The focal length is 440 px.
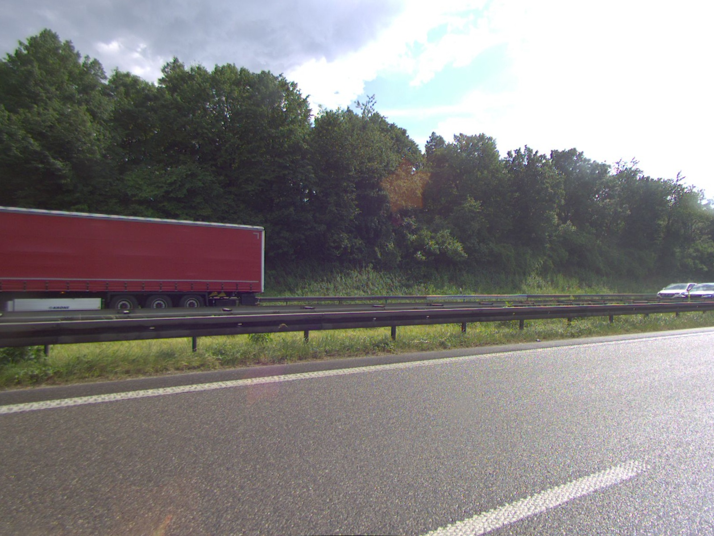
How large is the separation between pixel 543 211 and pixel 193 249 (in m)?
46.4

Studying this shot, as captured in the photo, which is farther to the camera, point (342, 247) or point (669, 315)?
point (342, 247)

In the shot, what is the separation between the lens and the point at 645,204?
65523mm

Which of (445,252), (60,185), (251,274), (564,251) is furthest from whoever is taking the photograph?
(564,251)

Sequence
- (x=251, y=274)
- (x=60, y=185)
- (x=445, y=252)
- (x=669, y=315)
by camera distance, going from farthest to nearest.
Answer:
(x=445, y=252) → (x=60, y=185) → (x=251, y=274) → (x=669, y=315)

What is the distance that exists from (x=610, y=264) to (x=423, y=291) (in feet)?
121

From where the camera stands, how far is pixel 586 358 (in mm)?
7769

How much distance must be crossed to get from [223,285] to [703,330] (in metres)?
17.2

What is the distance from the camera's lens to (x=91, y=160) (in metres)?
29.5

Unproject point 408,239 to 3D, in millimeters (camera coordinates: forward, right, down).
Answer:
(43173, 5066, -2691)

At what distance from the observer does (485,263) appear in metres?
47.8

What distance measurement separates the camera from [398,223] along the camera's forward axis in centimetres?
4472

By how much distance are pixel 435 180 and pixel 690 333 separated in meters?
43.0

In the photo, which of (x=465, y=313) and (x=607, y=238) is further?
(x=607, y=238)

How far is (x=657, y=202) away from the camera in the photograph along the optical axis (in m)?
70.7

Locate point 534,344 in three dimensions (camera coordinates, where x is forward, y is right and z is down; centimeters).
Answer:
(901, 364, 151)

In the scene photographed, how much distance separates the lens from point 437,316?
30.8 ft

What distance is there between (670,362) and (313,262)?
104 feet

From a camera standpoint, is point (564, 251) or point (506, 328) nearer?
point (506, 328)

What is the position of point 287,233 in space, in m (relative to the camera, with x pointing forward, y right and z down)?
(21.14, -3.35, -1.58)

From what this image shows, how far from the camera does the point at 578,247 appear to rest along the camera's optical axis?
5935 centimetres

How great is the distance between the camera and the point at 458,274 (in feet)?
144

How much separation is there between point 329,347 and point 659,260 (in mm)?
76845
